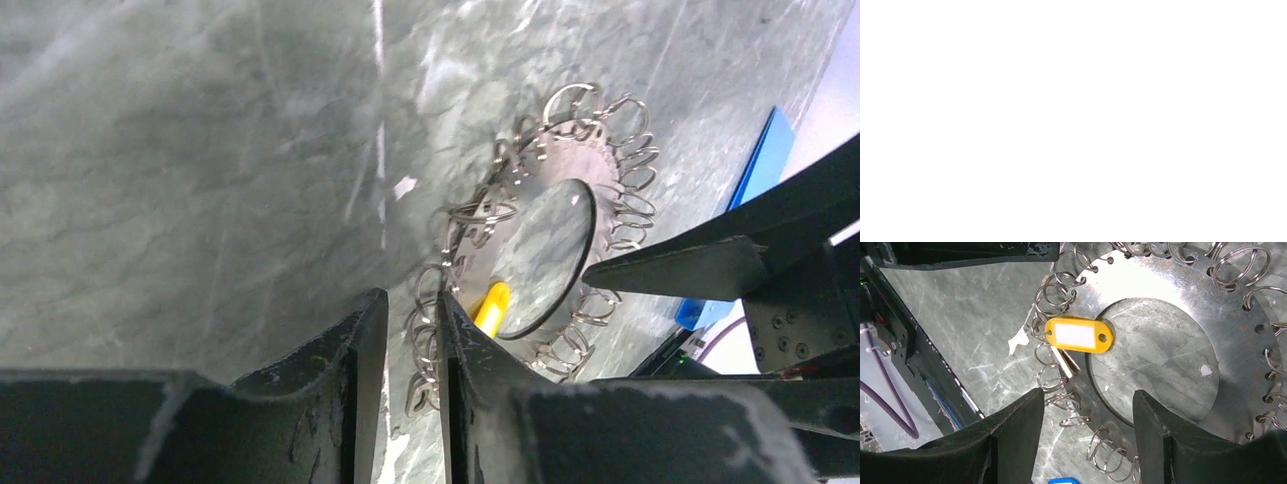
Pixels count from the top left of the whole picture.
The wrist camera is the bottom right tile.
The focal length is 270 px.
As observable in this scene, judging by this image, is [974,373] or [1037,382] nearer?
[1037,382]

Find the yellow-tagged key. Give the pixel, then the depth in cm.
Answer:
[1079,334], 17.8 cm

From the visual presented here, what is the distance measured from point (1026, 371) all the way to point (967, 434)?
6.04 inches

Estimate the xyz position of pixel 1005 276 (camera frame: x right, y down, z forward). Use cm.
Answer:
(-5.4, -6.9, 22.2)

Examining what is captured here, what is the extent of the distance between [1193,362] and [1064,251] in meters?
0.106

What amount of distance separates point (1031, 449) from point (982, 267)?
0.574 feet

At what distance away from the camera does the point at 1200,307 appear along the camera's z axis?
0.130 m

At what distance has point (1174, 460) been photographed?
66mm

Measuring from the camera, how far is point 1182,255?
12.9 centimetres

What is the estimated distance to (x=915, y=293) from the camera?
332 millimetres

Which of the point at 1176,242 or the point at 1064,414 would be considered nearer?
the point at 1176,242

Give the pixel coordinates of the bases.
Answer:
(1239, 361)

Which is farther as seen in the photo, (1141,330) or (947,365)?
(947,365)

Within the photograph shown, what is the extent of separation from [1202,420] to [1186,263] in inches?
3.37

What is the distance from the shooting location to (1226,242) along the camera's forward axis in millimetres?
116

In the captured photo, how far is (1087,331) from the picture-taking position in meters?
0.173

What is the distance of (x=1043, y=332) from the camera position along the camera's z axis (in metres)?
0.211

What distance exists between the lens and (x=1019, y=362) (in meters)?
0.244

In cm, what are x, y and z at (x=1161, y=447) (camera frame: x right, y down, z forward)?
(2.6, 2.5, 7.9)
